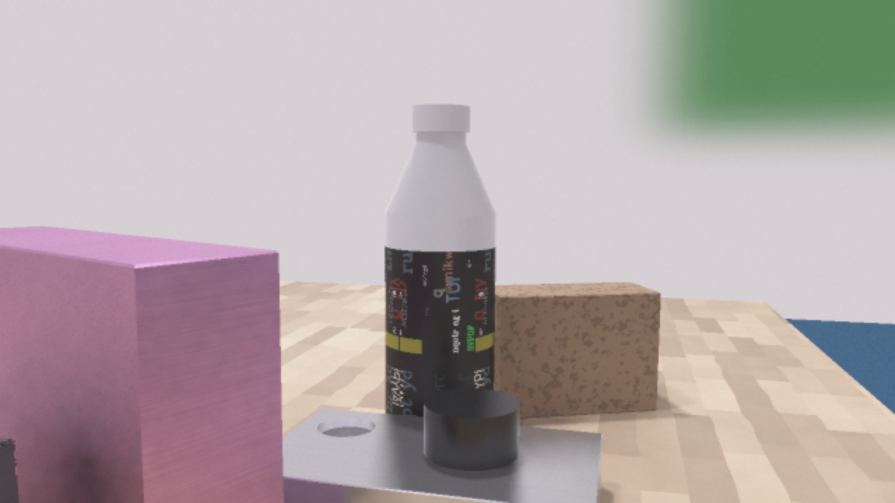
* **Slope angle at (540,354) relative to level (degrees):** 90 degrees
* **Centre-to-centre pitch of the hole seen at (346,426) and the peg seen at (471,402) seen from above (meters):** 0.064m
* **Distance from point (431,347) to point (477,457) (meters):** 0.078m
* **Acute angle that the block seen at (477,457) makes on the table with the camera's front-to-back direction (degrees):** 76 degrees
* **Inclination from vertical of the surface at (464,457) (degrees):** 0 degrees
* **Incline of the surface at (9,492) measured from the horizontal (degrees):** 90 degrees
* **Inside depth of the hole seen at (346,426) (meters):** 0.005m
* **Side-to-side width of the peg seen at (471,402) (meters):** 0.040m
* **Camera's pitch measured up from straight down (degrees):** 84 degrees
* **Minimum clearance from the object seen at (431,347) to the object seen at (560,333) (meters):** 0.019m
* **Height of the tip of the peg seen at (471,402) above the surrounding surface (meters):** 0.022m
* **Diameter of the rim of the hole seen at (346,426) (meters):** 0.027m
